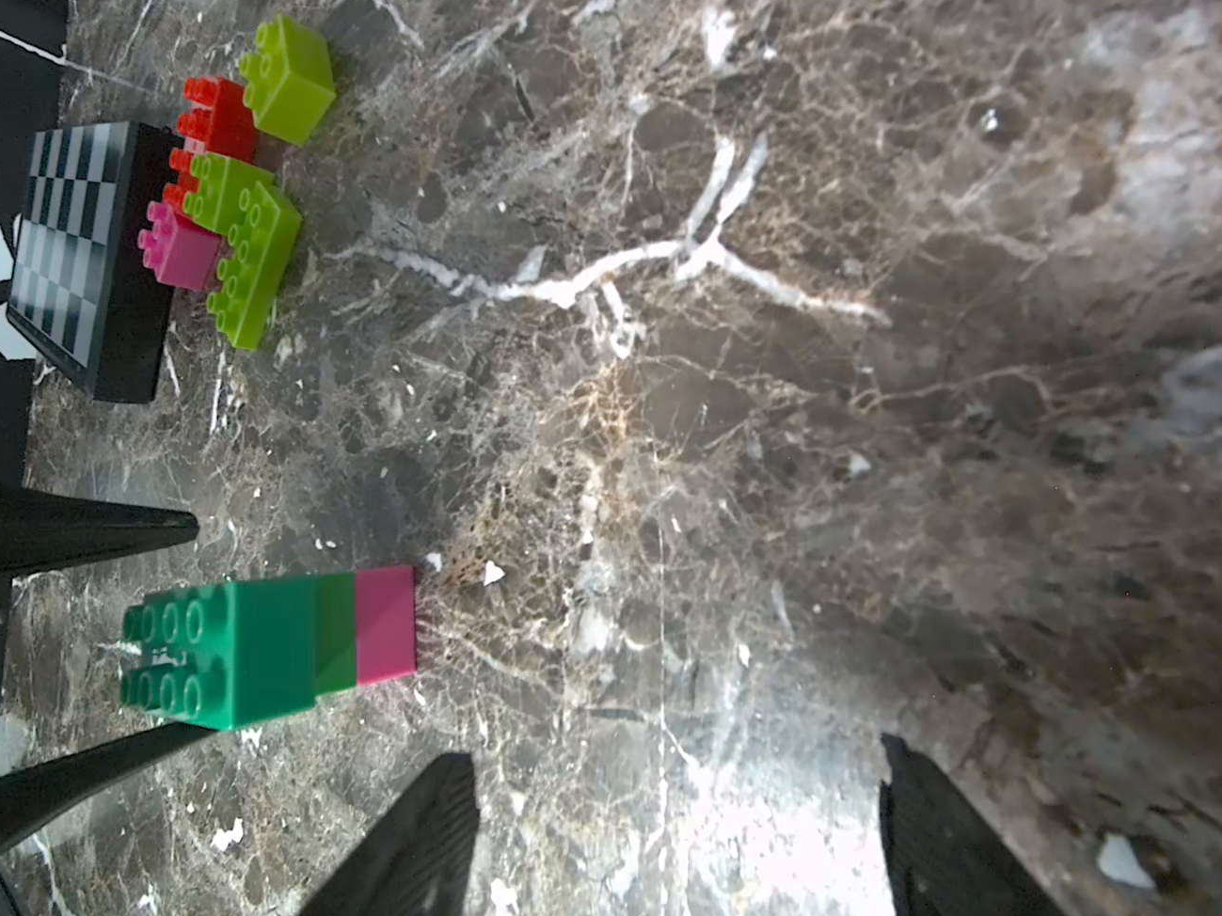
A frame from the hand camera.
If a scanner read this picture from top to bottom, which of the pink block near (388, 585) or the green brick near (288, 96) would get scanned first?
Answer: the green brick
With the camera held level facing north, which way from centre lies the green brick near (288, 96), west or east?
Answer: west
